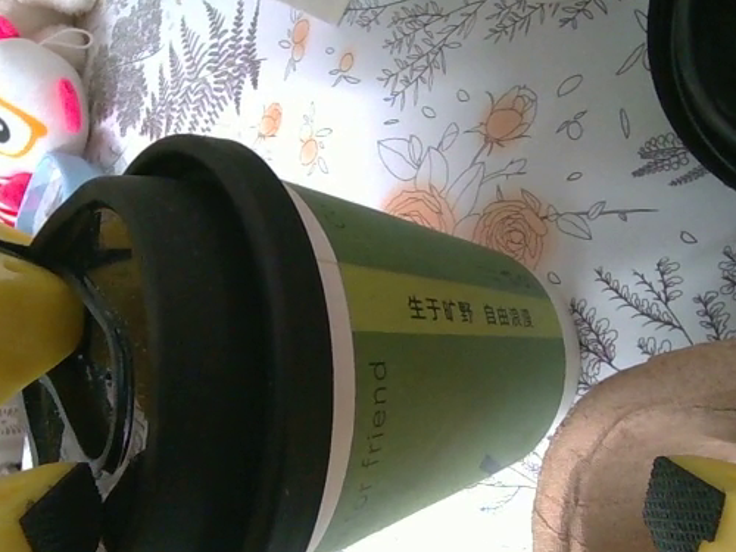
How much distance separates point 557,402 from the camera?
0.495 feet

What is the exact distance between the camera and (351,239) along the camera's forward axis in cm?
10.0

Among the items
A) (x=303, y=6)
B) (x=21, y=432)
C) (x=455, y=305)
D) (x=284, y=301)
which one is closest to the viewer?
(x=284, y=301)

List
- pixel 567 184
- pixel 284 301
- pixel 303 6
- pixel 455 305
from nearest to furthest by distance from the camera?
pixel 284 301, pixel 455 305, pixel 567 184, pixel 303 6

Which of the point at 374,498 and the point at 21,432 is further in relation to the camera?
the point at 21,432

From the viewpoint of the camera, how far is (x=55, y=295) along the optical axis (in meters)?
0.109

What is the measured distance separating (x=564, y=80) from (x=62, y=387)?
0.504 feet

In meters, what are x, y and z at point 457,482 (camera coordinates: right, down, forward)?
(0.019, 0.045, 0.125)

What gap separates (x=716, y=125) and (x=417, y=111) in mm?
117

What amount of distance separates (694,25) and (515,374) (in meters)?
0.081

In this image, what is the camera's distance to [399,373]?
0.318 ft

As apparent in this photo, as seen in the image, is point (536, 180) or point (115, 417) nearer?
point (115, 417)

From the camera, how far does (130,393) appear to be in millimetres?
92

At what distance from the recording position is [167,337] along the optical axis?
7.5cm

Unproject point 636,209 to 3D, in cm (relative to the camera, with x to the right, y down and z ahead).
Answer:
(7.1, -1.8, 15.1)

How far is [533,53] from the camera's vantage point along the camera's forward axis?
0.177 m

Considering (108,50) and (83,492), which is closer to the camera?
(83,492)

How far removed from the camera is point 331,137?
248 millimetres

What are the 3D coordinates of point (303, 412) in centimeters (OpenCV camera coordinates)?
(-0.9, 1.9, 7.9)

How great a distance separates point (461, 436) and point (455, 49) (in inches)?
5.54

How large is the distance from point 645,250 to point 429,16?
0.119 meters

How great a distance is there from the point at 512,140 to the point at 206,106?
217 mm

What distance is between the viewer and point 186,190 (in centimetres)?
9.4
